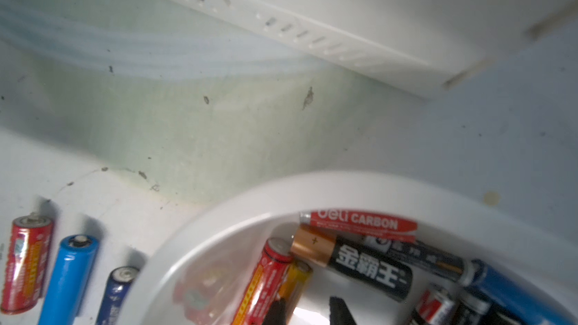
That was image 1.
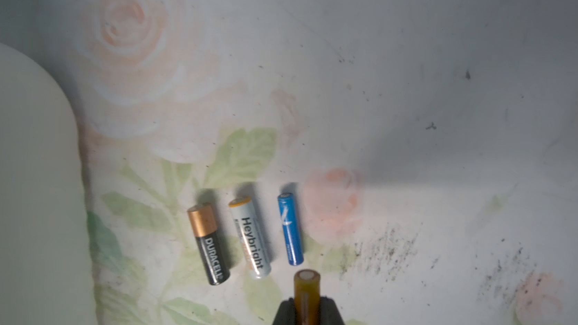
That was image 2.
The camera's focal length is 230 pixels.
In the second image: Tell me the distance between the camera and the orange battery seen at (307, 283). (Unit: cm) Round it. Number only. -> 9
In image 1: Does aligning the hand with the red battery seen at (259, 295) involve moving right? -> No
